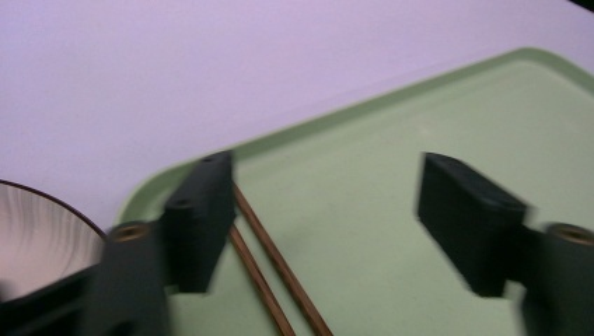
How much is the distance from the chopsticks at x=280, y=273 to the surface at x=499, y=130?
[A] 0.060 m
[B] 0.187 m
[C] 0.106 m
[B]
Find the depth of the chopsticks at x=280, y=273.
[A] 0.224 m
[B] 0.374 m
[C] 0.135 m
[C]
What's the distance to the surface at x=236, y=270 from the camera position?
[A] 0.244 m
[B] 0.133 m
[B]
